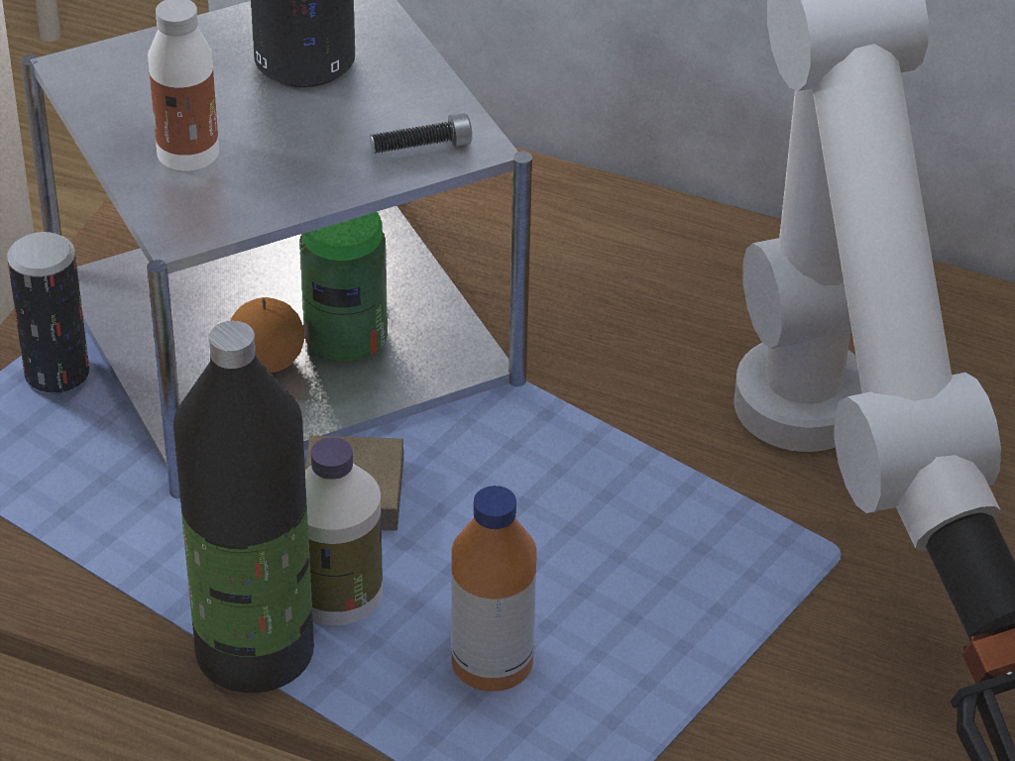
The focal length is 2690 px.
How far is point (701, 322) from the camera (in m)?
2.272
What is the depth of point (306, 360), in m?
2.211
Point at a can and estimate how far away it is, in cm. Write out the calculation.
Position in the image: (49, 312)
Opposite edges: (16, 317), (81, 308)
Apparent span = √((81 − 16)² + (317 − 308)²) = 66 px
True span ≈ 5.1 cm
Depth = focal length × true span / apparent span = 2690 × 5.1 / 66 = 207.9 cm
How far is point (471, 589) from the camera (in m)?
1.899
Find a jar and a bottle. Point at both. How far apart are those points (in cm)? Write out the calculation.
Jar: at (345, 288), depth ≈ 214.9 cm
Bottle: at (182, 89), depth ≈ 198.3 cm
Offset in the image plane ≈ 17.9 cm
Depth offset = 214.9 − 198.3 = 16.6 cm
Total distance = √(offset in the image plane² + depth offset²) = √(17.9² + 16.6²) = 24.4 cm
